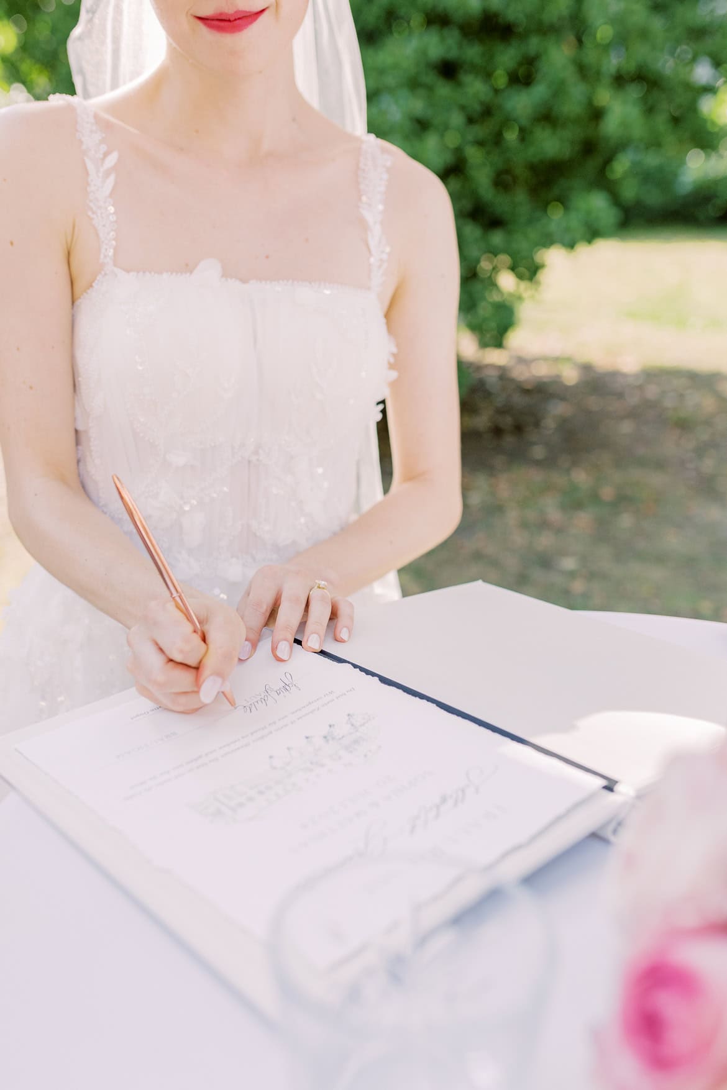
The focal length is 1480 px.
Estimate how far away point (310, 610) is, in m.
0.95
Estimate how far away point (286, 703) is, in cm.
84.2
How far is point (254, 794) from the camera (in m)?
0.76
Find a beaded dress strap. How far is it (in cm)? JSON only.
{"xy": [97, 177], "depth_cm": 112.5}
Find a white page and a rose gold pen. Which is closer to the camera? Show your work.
White page: at (303, 782), depth: about 76.5 cm
Rose gold pen: at (163, 569), depth: about 85.9 cm
Compare the depths: 76.5 < 85.9
Closer: white page
